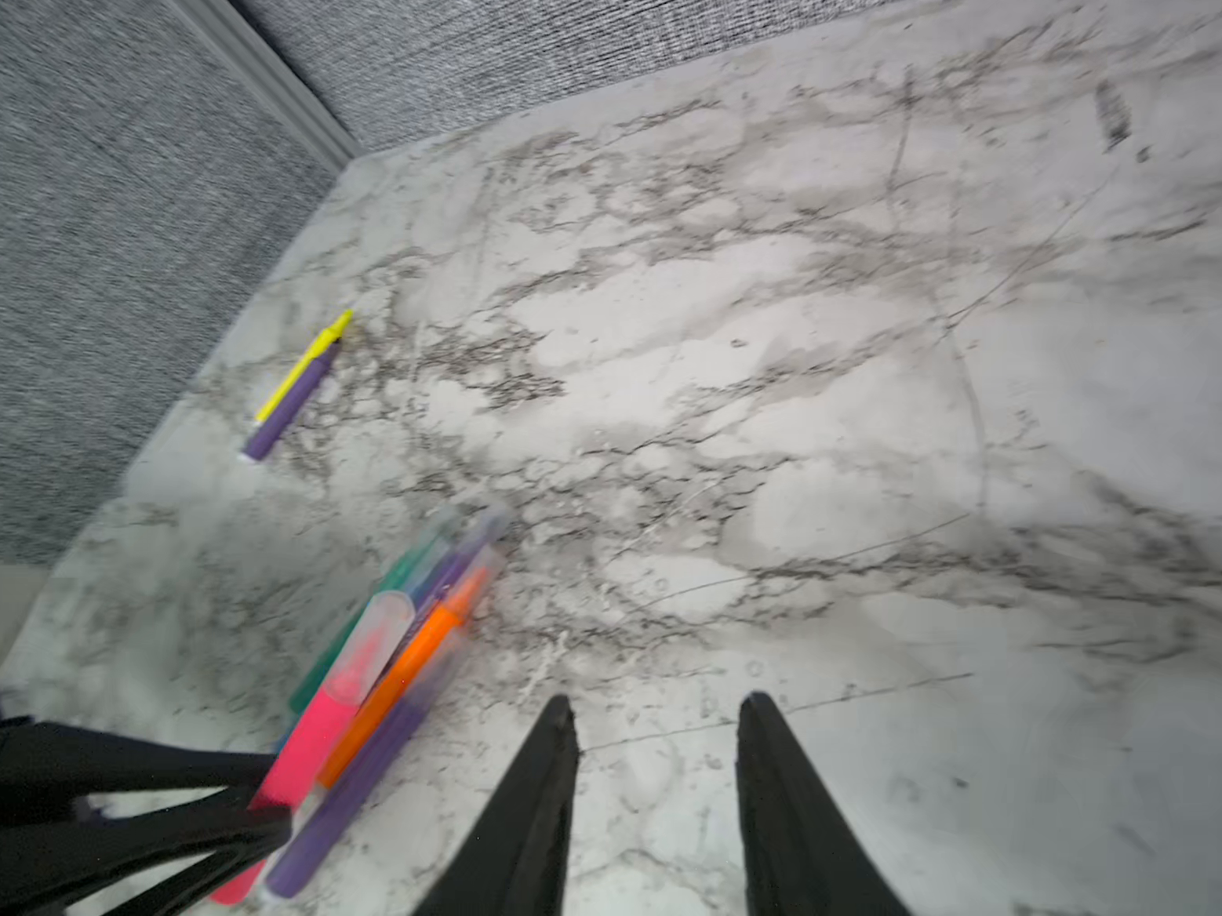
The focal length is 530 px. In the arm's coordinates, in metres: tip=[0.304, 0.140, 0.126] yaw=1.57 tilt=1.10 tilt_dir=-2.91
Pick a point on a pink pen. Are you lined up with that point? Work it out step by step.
Pink pen: at (385, 619)
Going straight down, the gripper lands at: (801, 771)
Error right in the picture ~ -0.124 m
Error up in the picture ~ 0.041 m
Picture right, in the arm's axes = (cos(yaw), sin(yaw)) = (cos(1.57), sin(1.57)) = (0.001, 1.000)
Picture up, in the arm's axes = (-sin(yaw), cos(yaw)) = (-1.000, 0.001)
Move = error right * picture right + error up * picture up = -0.124 * (0.001, 1.000) + 0.041 * (-1.000, 0.001) = (-0.041, -0.124) m
Target = tip + move = (0.304, 0.140) + (-0.041, -0.124) = (0.263, 0.016) m
Length of the move = sqrt((-0.041)**2 + (-0.124)**2) = 0.131 m
Lined up (within 0.02 m)? 0.131 >= 0.02, so no
